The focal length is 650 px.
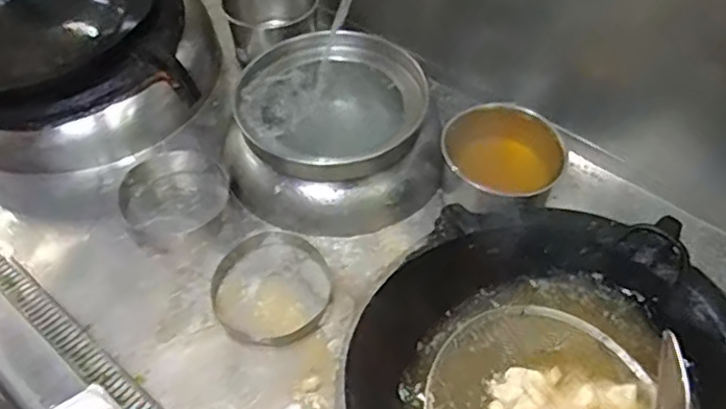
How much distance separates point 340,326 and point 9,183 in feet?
2.12

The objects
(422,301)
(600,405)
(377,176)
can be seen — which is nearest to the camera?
(600,405)

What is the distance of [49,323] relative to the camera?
3.135 feet

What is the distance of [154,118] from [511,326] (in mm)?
727

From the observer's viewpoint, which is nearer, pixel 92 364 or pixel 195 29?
pixel 92 364

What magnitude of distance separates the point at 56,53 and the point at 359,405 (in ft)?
3.02

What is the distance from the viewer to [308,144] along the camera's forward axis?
1.04 metres

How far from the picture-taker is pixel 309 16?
4.064 ft

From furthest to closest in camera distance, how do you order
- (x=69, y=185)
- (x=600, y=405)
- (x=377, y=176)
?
(x=69, y=185), (x=377, y=176), (x=600, y=405)

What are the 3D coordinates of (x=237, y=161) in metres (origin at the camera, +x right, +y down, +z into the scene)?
(-0.221, -0.076, 1.138)

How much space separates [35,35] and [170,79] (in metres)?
0.31

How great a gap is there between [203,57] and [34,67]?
31.1 cm

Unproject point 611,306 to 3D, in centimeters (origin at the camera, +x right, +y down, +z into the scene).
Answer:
(31.6, 12.9, 82.3)

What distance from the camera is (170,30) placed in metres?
1.16

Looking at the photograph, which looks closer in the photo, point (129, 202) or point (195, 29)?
point (129, 202)

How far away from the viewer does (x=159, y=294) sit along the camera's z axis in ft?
3.23

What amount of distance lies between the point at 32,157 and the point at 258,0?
0.54 m

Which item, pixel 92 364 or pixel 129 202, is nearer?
pixel 92 364

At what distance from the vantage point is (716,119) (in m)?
1.03

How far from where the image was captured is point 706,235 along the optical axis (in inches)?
40.30

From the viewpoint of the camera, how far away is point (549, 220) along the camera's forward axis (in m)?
0.86

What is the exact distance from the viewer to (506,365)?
2.555ft

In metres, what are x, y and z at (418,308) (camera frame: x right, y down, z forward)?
(0.070, 0.131, 0.816)
